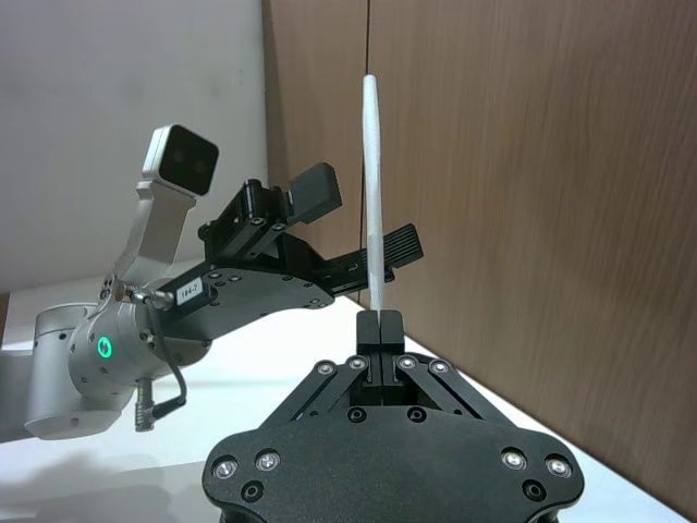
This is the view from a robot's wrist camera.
Query: Which one's further back, the spot at (x=10, y=378) or the spot at (x=609, y=470)? Reply in plain English.
Result: Out of the spot at (x=10, y=378) and the spot at (x=609, y=470), the one further from the camera is the spot at (x=609, y=470).
Query: Does the spot at (x=407, y=379) appear closer to the camera than the spot at (x=284, y=22) in this picture?
Result: yep
Query: what depth is the spot at (x=48, y=420) at
Reply in plain English.
Result: Looking through the camera, the spot at (x=48, y=420) is about 286mm away.
Query: distance from camera to the spot at (x=339, y=390)? Reply in plain English.
Result: The z-distance from the camera to the spot at (x=339, y=390) is 144mm.
Query: How far is the spot at (x=89, y=362) from me, looking through this camera? Reply in plain English.
Result: Looking through the camera, the spot at (x=89, y=362) is about 279mm away.
Query: Find the real distance, not the image one, between the spot at (x=284, y=22) and the spot at (x=407, y=379). Reply in plain English.
Result: A straight line from the spot at (x=284, y=22) to the spot at (x=407, y=379) would be 821mm long.
Query: Using depth, how far is the spot at (x=10, y=378) from the spot at (x=609, y=470)? Reply in plain English.
Result: The estimated distance from the spot at (x=609, y=470) to the spot at (x=10, y=378) is 507mm.
